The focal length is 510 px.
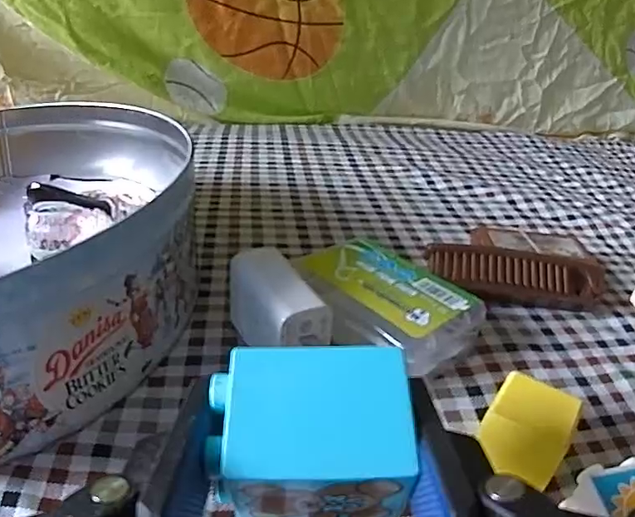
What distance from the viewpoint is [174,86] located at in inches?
18.83

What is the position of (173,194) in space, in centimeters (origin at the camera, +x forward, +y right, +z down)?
(18.2, -5.3, -2.4)

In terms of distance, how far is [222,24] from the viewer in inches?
17.28

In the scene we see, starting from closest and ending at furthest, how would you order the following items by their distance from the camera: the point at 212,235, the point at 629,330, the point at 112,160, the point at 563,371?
the point at 563,371, the point at 629,330, the point at 212,235, the point at 112,160

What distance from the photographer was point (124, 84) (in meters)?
0.466

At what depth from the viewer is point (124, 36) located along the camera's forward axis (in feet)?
1.414

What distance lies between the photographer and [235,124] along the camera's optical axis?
509 mm

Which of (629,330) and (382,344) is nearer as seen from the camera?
(382,344)

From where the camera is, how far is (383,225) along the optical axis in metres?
0.321

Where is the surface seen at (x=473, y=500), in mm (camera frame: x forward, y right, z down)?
(74, 26, 39)

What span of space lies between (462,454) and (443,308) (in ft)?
0.372

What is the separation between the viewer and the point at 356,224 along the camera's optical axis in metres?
0.321

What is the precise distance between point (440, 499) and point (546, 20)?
22.59 inches

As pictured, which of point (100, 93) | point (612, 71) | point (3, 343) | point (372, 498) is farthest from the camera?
point (612, 71)

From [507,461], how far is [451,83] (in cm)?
46.4

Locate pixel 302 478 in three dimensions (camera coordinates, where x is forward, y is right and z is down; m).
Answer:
(0.086, -0.003, 0.040)

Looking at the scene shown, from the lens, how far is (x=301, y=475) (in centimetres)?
8.6

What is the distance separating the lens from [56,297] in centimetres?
13.6

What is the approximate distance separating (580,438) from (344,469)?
13.0 centimetres

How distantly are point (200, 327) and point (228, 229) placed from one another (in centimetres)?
9.5

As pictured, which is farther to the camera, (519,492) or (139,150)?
(139,150)

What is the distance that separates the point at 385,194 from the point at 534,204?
11.8 centimetres

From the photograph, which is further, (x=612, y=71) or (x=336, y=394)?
(x=612, y=71)
